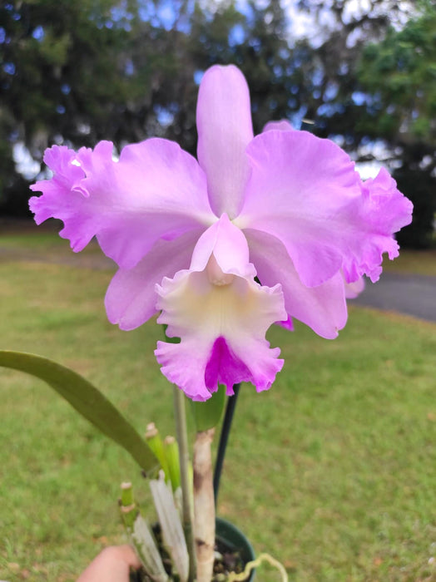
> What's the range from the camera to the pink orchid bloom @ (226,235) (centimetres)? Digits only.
29.0
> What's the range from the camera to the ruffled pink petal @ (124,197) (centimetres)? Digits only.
28.9
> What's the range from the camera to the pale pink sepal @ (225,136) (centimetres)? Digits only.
30.3
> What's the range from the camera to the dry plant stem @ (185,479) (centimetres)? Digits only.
36.5
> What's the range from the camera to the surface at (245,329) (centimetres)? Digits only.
29.3
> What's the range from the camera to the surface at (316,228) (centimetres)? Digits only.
28.8
